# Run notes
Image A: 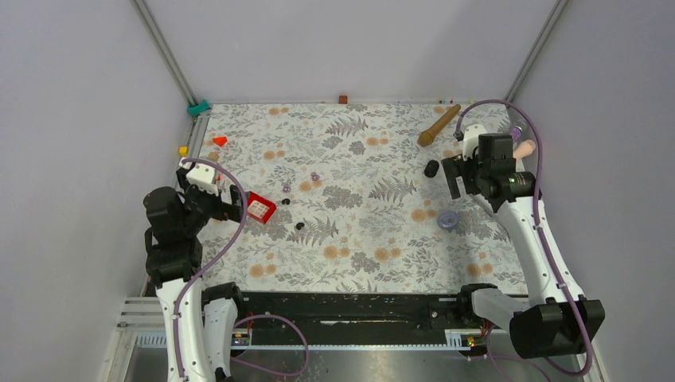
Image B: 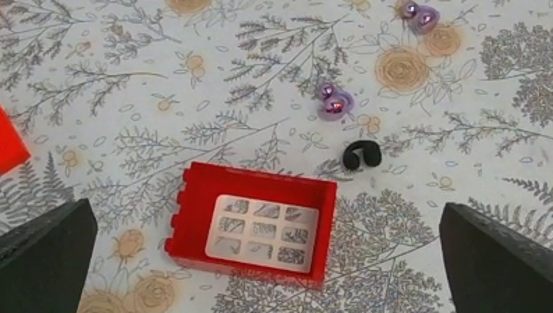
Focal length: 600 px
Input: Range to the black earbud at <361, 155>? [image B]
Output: 421 mm
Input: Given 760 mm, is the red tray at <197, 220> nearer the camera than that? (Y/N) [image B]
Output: Y
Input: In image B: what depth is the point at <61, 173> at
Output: 431 mm
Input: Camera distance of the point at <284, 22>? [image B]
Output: 470 mm
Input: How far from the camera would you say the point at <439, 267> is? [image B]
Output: 390 mm
